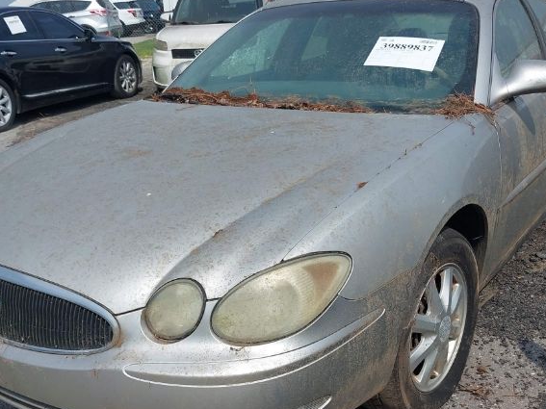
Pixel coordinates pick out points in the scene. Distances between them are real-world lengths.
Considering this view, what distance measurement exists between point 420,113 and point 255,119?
723 millimetres

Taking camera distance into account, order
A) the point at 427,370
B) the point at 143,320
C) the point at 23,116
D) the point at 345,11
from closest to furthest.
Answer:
the point at 143,320 < the point at 427,370 < the point at 345,11 < the point at 23,116

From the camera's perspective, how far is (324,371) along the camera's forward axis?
2050 millimetres

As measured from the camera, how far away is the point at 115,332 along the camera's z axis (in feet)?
6.61

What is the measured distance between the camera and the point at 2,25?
8.68 m

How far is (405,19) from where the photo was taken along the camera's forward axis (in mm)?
3456

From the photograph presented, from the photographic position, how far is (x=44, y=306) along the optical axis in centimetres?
212

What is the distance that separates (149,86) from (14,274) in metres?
10.2

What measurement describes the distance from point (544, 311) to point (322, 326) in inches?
75.2

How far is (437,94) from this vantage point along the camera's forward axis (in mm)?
3097

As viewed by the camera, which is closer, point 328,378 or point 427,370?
point 328,378

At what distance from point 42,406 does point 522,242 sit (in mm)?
2550

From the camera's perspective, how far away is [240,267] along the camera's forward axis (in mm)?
2034

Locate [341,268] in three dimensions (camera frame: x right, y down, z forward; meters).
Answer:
(0.21, 0.20, 2.11)

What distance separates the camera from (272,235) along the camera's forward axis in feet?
6.96

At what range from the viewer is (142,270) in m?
2.07

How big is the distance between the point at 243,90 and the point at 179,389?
6.48 feet

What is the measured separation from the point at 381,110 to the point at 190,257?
4.48 feet

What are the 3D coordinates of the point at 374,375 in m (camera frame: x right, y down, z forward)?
(0.33, 0.56, 2.25)

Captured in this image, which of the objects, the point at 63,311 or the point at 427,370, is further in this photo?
the point at 427,370

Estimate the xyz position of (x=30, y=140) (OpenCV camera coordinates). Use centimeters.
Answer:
(-122, -32, 339)

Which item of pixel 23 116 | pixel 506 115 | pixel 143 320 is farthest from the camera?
pixel 23 116
